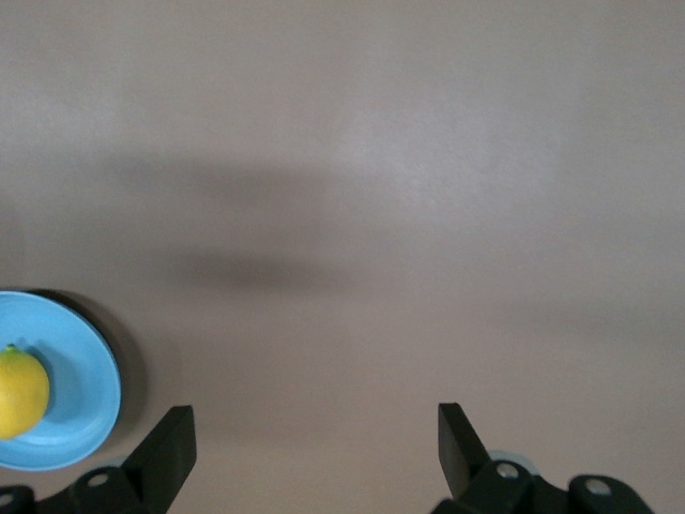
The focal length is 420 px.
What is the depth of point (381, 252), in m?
0.415
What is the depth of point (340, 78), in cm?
38.1
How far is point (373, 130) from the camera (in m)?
0.390
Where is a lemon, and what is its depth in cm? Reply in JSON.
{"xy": [25, 386], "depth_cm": 39.7}
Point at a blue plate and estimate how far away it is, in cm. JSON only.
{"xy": [77, 359], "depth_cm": 43.1}
